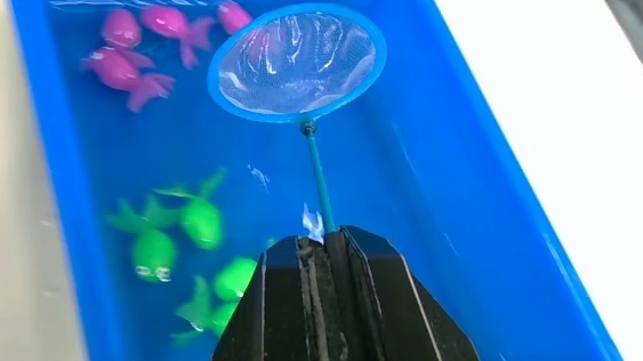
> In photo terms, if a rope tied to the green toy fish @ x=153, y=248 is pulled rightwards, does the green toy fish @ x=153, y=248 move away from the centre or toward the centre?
toward the centre
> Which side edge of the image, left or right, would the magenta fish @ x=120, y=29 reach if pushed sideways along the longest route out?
right
